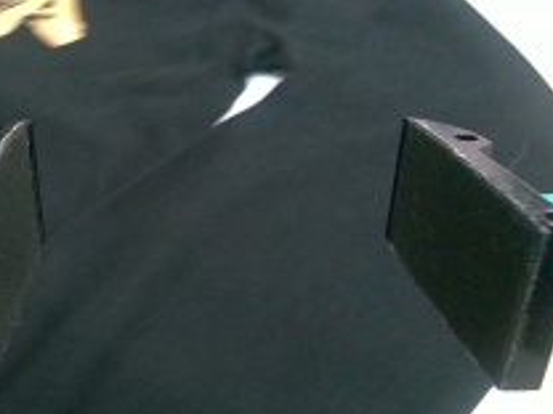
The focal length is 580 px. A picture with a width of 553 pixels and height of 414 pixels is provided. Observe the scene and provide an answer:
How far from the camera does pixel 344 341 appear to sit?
0.166m

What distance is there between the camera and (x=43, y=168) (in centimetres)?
20.0

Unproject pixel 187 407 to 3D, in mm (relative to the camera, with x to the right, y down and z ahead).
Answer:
(-22, 50, 143)

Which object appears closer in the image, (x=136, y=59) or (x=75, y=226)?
(x=75, y=226)

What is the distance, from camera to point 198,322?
16.2cm

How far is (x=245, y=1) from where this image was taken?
0.308 m

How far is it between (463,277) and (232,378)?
7.5 centimetres

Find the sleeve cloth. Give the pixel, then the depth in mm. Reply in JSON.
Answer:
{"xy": [296, 272], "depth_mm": 182}

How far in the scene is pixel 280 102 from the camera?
247 mm

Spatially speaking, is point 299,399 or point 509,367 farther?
point 299,399

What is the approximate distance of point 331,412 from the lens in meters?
0.149

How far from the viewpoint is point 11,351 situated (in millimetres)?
140

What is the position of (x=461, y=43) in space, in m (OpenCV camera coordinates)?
(0.086, -0.079, 0.295)

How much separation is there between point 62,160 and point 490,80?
0.191 meters

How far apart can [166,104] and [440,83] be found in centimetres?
12.3

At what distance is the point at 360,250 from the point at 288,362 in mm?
50

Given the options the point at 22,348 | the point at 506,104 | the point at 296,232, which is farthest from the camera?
the point at 506,104

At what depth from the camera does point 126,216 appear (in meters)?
0.185
